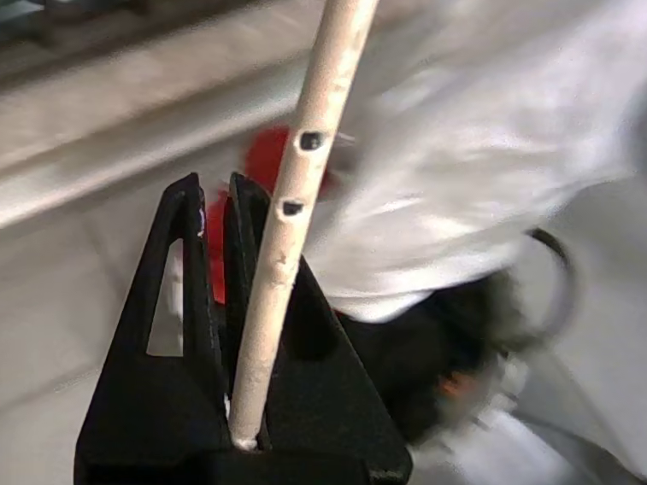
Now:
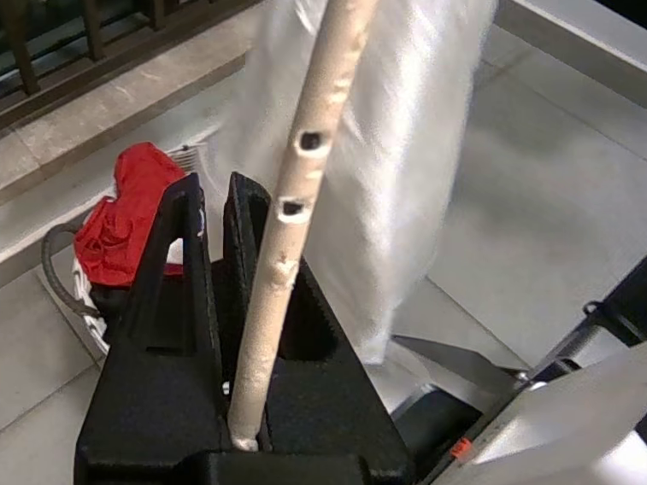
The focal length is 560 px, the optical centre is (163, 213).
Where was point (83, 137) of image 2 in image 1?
[193, 85]
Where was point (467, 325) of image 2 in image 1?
[557, 378]
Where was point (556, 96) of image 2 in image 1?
out of view
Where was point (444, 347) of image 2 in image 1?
[577, 442]
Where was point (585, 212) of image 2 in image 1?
out of view
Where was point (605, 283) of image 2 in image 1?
out of view
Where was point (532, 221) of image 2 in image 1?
out of view
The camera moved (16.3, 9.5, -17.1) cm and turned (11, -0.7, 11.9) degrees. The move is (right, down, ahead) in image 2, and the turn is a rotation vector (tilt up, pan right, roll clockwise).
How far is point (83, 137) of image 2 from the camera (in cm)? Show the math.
In image 1: (193, 85)
Lens distortion: small
Without the rotation = (193, 85) rotated by (-11, 0.7, -11.9) degrees = (184, 190)
Shift in x = 184 - 83 = 101 px
Pixels from centre = 184 - 163 = 21 px
Depth = (focal length * move right - pixels from centre * move ahead) / shift = (560 * 16.3 - 21 * (-17.1)) / 101 = (9128 - (-359.1)) / 101 = 9487.1 / 101 = 93.9 cm
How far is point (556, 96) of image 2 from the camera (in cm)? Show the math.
In image 1: out of view, so can't triangulate
Depth by eye ~ 129.0 cm
